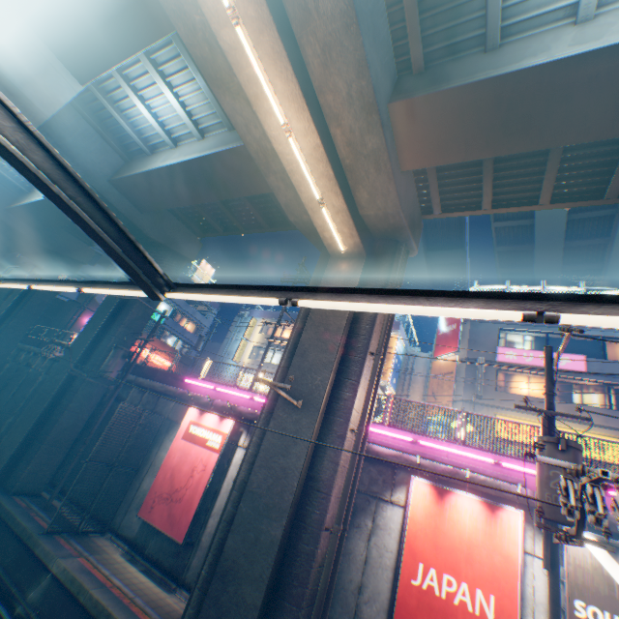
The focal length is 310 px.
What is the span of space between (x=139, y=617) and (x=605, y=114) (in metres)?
17.4

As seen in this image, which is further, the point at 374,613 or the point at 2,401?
the point at 2,401

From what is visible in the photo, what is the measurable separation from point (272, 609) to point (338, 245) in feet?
35.2

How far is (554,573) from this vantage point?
6.48m

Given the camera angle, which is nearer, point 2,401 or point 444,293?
point 444,293

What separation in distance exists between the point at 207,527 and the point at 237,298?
11.4m

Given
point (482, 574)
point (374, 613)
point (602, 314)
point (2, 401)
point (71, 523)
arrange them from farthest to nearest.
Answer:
point (2, 401), point (71, 523), point (374, 613), point (482, 574), point (602, 314)

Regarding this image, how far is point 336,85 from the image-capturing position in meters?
7.58

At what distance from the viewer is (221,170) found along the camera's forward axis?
12375 millimetres

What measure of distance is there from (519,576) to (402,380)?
21.4 m

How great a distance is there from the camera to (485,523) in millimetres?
7910

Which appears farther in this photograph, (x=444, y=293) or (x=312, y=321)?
(x=312, y=321)

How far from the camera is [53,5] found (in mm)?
8898

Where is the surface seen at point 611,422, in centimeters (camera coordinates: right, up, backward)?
(1628, -607, -1667)

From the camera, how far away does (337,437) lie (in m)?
8.95

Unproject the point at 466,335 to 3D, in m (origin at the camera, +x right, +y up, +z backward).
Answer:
(11.37, -1.85, -22.39)

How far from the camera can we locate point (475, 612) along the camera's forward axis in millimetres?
7164

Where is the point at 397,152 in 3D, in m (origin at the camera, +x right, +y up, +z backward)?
(2.66, 4.78, -9.42)

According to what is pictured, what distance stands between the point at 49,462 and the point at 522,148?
22.1 meters

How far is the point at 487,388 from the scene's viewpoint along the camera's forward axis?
784 inches

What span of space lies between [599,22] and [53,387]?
76.2 ft

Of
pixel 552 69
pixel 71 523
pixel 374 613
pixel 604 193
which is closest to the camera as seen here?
pixel 552 69

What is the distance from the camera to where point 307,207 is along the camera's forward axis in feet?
34.7
